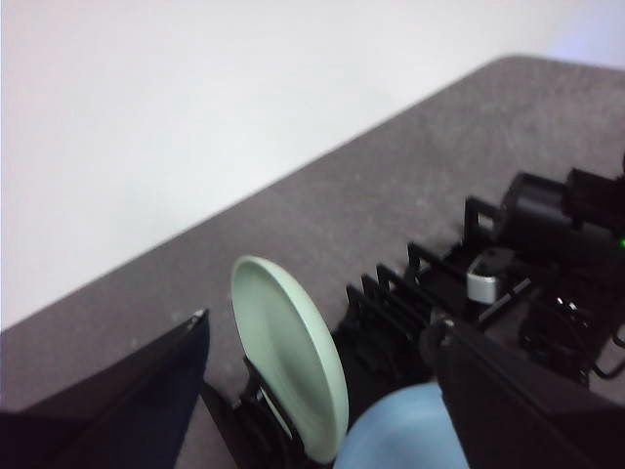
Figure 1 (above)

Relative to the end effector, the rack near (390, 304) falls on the right.
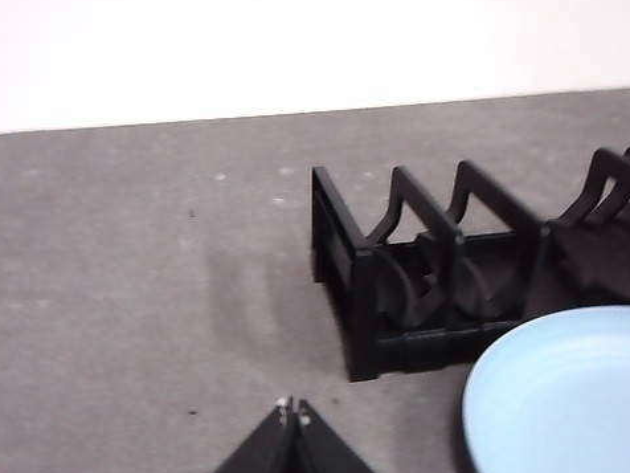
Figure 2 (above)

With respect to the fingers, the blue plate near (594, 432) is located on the right.
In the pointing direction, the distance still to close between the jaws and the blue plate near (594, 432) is 14.1 cm.
